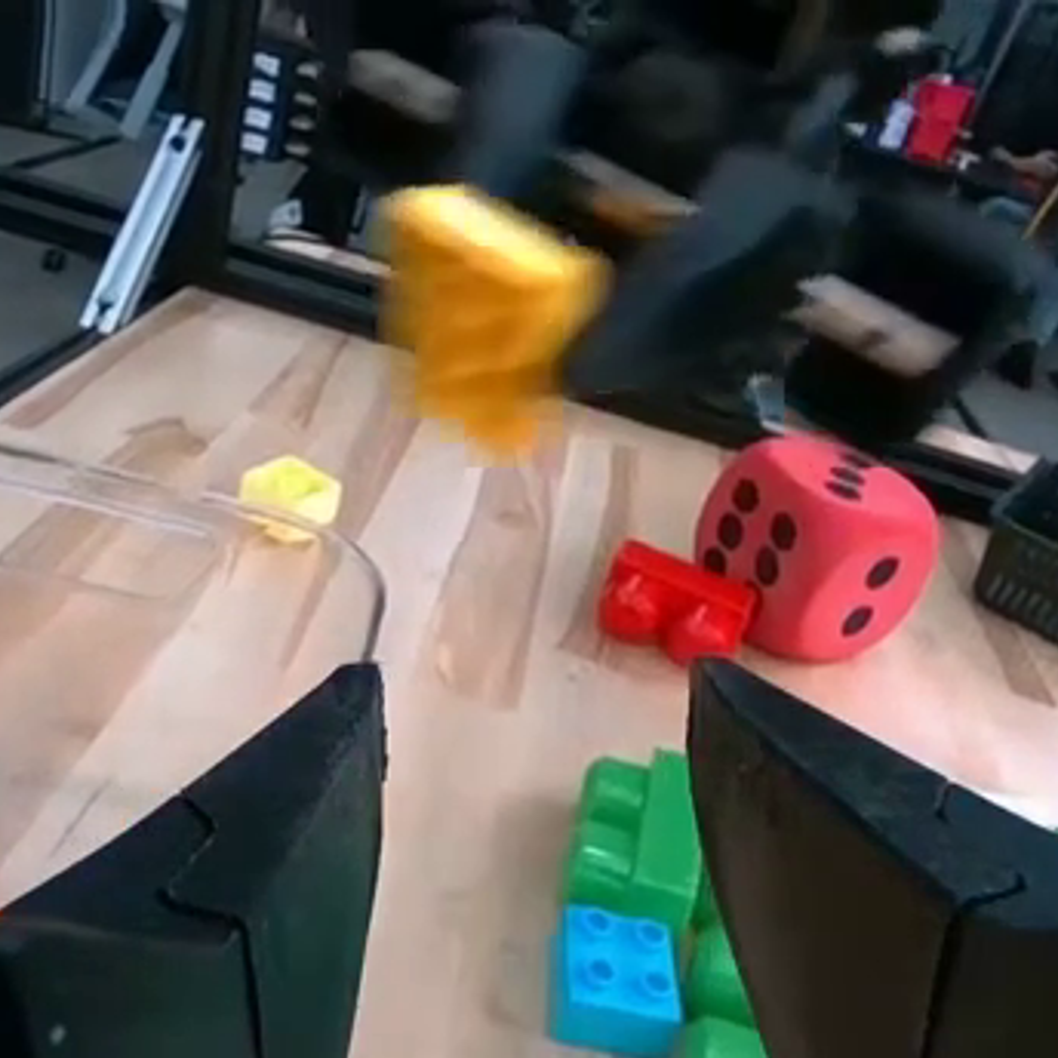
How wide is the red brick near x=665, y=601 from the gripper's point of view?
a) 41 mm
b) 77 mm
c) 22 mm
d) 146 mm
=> a)
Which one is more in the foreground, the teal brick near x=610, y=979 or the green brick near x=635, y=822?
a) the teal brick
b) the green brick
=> a)
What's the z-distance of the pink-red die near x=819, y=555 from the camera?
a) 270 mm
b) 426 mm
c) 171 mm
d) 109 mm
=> b)
